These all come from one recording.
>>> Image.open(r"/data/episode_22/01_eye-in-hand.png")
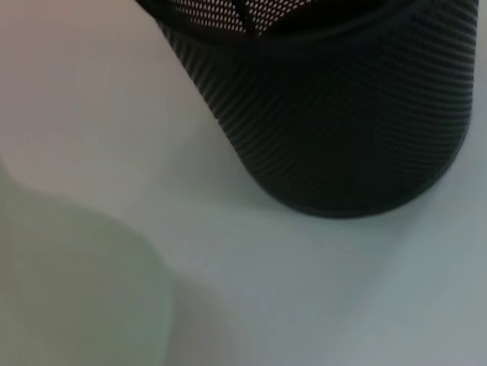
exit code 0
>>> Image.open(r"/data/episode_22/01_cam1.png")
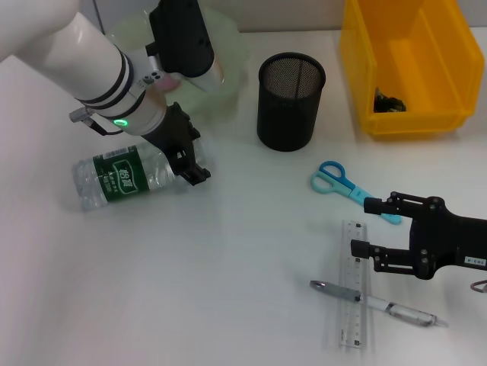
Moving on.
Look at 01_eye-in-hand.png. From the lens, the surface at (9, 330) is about 244 millimetres away.
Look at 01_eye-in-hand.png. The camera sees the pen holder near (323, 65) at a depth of 156 millimetres.
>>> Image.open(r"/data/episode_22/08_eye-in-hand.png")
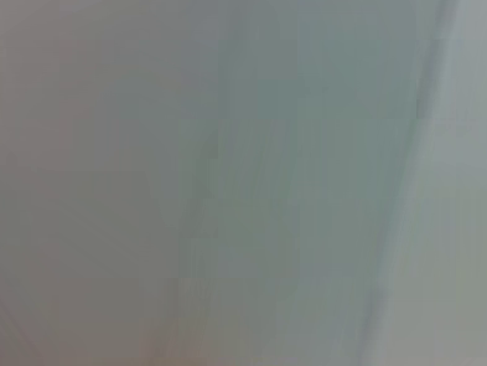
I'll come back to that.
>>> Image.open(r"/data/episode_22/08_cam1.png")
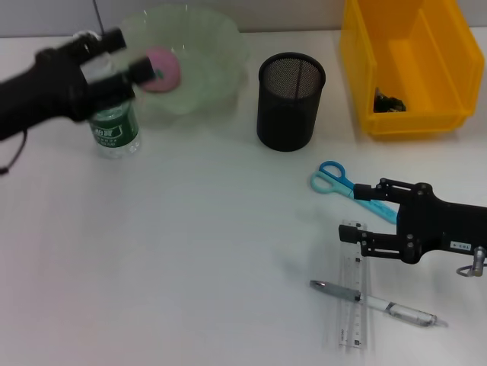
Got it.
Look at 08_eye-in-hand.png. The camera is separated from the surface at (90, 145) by 492 millimetres.
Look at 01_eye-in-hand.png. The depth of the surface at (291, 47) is 145 millimetres.
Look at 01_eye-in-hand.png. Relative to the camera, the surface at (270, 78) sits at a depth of 162 millimetres.
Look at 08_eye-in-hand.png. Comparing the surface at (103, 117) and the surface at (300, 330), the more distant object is the surface at (300, 330).
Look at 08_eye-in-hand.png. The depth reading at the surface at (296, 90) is 675 millimetres.
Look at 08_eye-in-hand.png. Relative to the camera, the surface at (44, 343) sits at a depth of 492 millimetres.
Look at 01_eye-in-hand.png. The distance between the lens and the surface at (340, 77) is 162 millimetres.
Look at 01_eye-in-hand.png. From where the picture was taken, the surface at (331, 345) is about 224 millimetres away.
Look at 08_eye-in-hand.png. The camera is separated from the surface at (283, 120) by 667 millimetres.
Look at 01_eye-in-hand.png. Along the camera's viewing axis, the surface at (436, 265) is 225 millimetres out.
